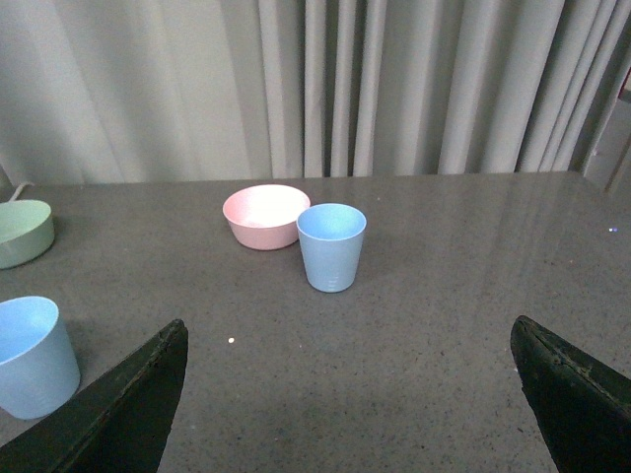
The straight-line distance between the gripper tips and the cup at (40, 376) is 320 mm.
